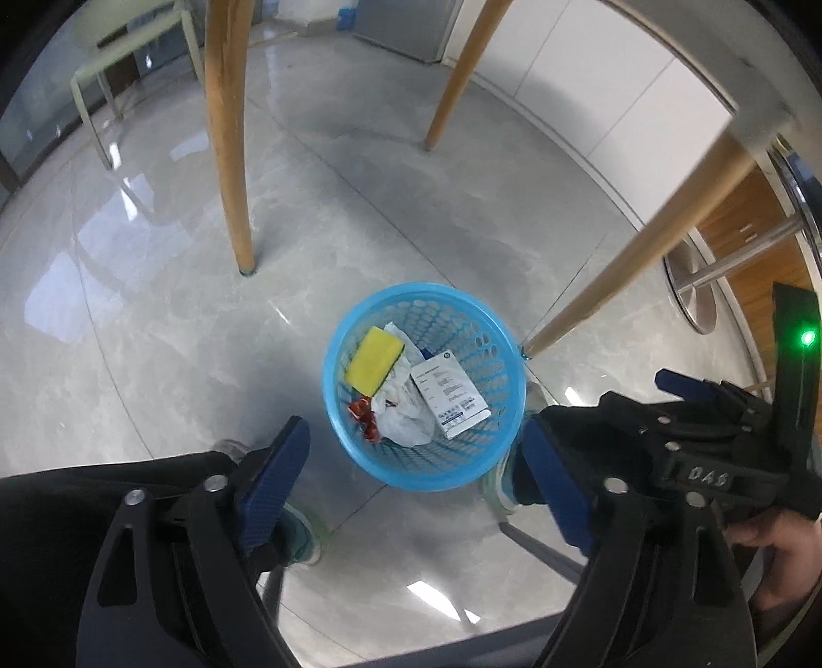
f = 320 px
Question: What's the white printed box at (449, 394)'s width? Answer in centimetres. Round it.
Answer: Measured across, the white printed box at (449, 394) comes to 7cm.

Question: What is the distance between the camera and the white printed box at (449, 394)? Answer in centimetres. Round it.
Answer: The white printed box at (449, 394) appears at a camera distance of 42cm.

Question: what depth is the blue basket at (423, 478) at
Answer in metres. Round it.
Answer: From the viewpoint of this photo, the blue basket at (423, 478) is 0.33m away.

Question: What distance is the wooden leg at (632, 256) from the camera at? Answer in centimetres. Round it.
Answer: The wooden leg at (632, 256) appears at a camera distance of 31cm.

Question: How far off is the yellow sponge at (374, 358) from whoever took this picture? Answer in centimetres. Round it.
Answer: The yellow sponge at (374, 358) has a depth from the camera of 39cm.

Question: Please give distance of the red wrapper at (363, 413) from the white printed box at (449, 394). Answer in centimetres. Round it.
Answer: Measured in 3D, the distance from the red wrapper at (363, 413) to the white printed box at (449, 394) is 12cm.

